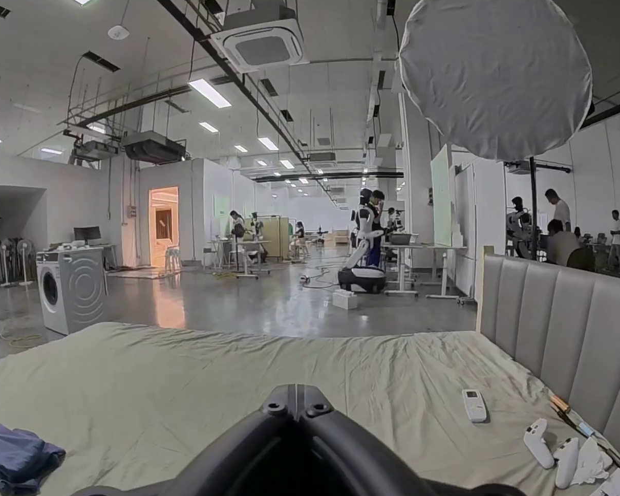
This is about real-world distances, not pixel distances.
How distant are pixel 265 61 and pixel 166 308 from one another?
3.60 m

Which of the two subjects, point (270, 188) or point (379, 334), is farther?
point (270, 188)

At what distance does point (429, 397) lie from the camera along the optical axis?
2.246 ft

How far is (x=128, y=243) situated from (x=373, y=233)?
6.48 metres

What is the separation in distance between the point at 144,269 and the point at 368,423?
7526 millimetres

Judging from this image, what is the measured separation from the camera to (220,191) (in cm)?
775.2

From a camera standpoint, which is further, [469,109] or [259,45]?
[259,45]

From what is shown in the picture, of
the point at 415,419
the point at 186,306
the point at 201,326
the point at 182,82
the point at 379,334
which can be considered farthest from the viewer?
the point at 182,82

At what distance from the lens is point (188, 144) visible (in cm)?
764.1

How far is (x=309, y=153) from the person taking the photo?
803.4cm

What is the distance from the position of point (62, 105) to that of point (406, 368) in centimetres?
932.4

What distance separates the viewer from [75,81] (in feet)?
16.04

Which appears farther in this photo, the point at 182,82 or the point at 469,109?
the point at 182,82

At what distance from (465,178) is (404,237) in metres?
1.23

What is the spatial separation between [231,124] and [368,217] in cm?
576.7

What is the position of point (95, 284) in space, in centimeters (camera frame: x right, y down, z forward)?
(-220.1, 35.5, 244.4)

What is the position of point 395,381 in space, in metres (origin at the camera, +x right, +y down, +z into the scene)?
(0.262, 0.398, 0.792)

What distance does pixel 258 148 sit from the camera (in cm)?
793.0

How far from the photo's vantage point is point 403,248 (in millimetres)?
4398

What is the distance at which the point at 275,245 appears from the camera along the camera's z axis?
296.94 inches

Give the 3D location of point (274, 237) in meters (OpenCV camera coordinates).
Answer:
(-0.921, -0.271, 7.555)

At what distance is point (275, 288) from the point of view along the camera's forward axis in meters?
4.88

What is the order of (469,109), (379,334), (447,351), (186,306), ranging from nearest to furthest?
(447,351) < (469,109) < (379,334) < (186,306)
